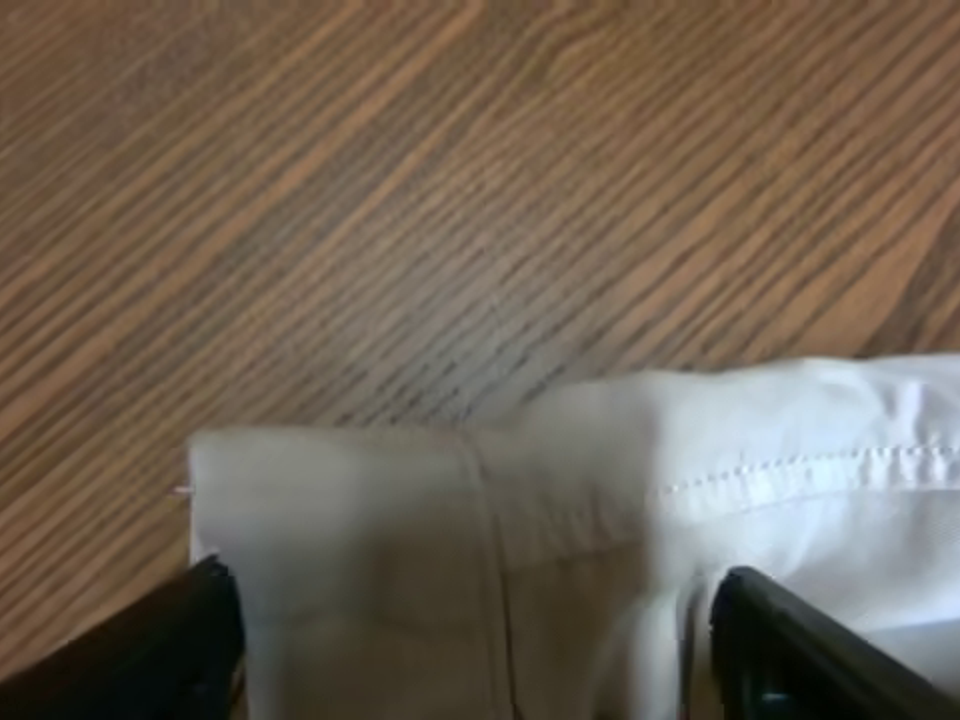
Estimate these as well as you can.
how far is the hand from the beige cloth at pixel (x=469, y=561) at the finger tips
(Unit: cm)
1.4 cm.
